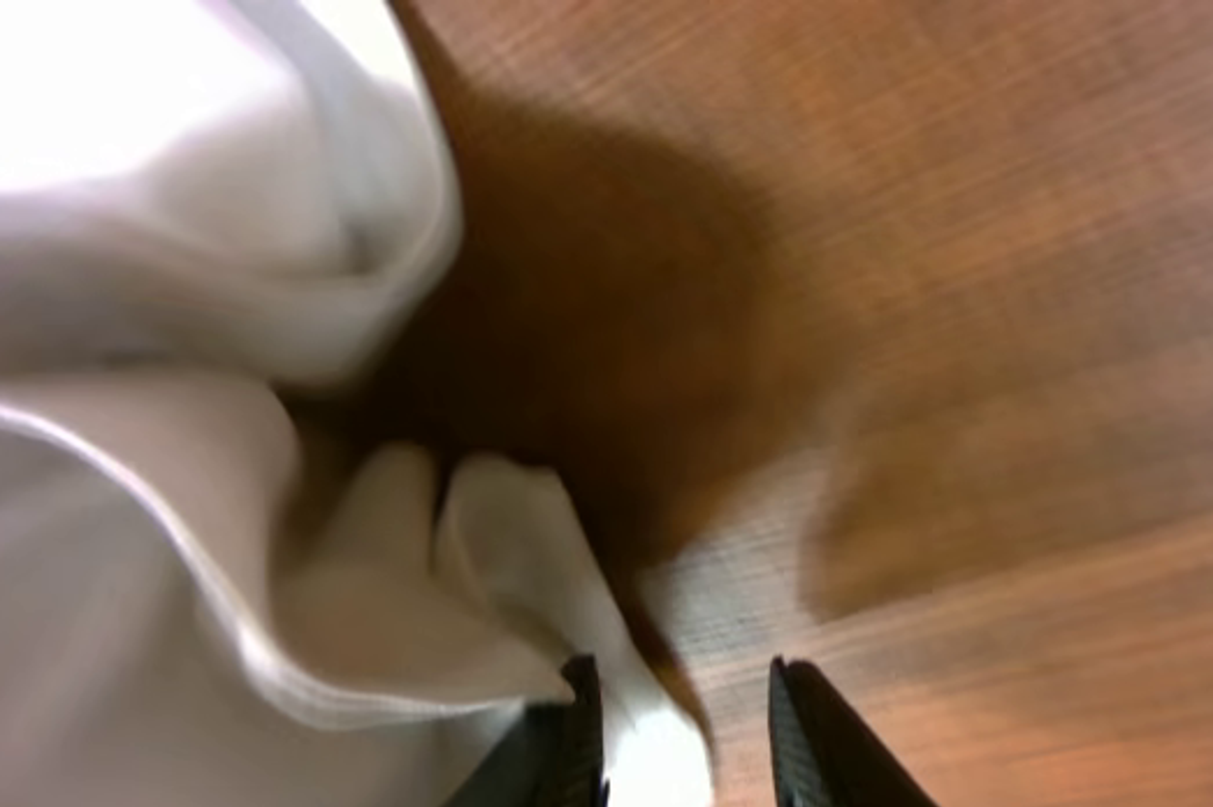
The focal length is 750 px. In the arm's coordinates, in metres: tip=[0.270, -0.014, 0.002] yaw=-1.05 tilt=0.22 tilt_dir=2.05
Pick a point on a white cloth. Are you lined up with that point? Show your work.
White cloth: at (170, 149)
Going straight down, the gripper lands at: (724, 615)
Gap right in the picture ~ -0.068 m
Gap up in the picture ~ 0.063 m
Picture right, in the arm's axes = (cos(yaw), sin(yaw)) = (cos(-1.05), sin(-1.05)) = (0.498, -0.867)
Picture up, in the arm's axes = (-sin(yaw), cos(yaw)) = (0.867, 0.498)
Move = gap right * picture right + gap up * picture up = -0.068 * (0.498, -0.867) + 0.063 * (0.867, 0.498) = (0.021, 0.090) m
Goal = tip + move = (0.270, -0.014) + (0.021, 0.090) = (0.291, 0.076) m
Length of the move = sqrt(0.021**2 + 0.090**2) = 0.092 m
Lined up (within 0.02 m)? 0.092 >= 0.02, so no
